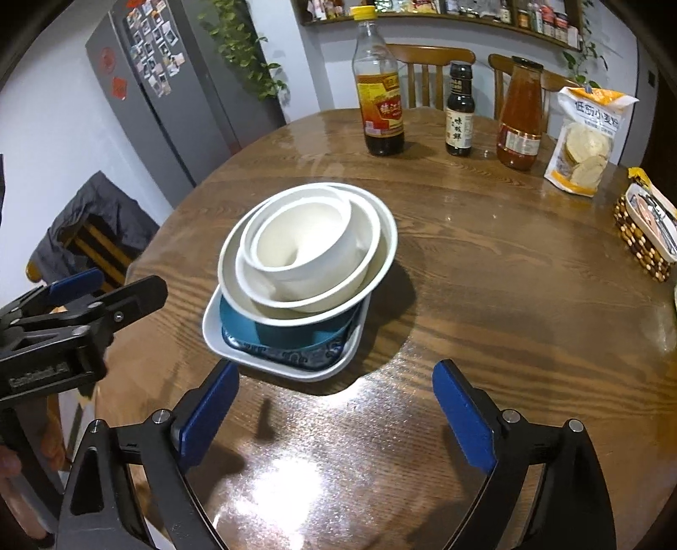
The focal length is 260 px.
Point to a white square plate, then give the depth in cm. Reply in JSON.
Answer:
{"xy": [216, 334], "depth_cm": 22.7}

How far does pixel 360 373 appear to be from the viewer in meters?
0.201

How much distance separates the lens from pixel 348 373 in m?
0.203

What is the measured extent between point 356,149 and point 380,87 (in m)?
0.136

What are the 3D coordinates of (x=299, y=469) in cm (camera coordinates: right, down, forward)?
(-2.8, 13.8, 16.5)

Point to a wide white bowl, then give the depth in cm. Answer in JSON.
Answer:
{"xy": [385, 239], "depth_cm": 18.3}

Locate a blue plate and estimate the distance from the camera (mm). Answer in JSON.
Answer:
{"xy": [241, 326], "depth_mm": 221}

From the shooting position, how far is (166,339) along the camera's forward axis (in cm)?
25.4

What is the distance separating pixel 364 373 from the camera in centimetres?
20.0

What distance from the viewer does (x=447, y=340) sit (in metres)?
0.201

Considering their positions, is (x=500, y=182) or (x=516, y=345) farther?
(x=500, y=182)

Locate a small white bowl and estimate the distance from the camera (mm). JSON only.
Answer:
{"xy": [305, 241], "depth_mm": 205}

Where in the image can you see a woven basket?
(636, 240)

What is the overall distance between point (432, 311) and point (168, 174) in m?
1.733

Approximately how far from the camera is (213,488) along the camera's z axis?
0.521 feet

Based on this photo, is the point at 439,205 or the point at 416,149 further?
the point at 416,149

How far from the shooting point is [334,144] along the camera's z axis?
0.427 meters

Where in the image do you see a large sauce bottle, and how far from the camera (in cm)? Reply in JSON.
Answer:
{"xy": [379, 93], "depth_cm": 27.9}

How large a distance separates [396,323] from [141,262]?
1.365 feet

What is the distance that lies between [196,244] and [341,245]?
0.891 ft

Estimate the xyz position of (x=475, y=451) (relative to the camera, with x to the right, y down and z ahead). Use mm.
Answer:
(47, 54, 66)

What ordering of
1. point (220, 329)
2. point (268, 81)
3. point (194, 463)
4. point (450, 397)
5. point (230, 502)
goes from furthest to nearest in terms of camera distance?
point (268, 81) → point (220, 329) → point (230, 502) → point (450, 397) → point (194, 463)

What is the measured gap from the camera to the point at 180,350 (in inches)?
9.60
